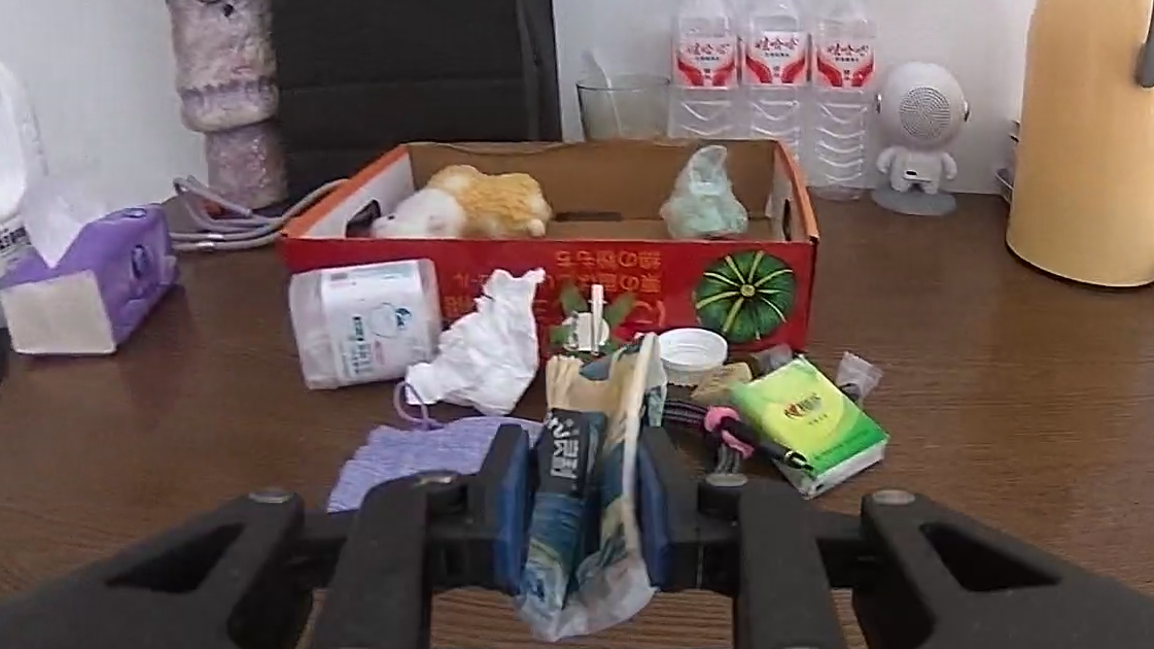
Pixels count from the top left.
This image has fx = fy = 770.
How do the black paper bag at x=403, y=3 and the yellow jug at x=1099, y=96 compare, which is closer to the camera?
yellow jug
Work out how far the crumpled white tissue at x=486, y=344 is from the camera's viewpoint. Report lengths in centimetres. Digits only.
39.1
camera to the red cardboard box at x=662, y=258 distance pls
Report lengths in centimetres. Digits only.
42.3
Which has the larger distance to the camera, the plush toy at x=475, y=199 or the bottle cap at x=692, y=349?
plush toy
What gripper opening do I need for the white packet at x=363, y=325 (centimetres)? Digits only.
8.2
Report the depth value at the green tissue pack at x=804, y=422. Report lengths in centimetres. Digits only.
33.2
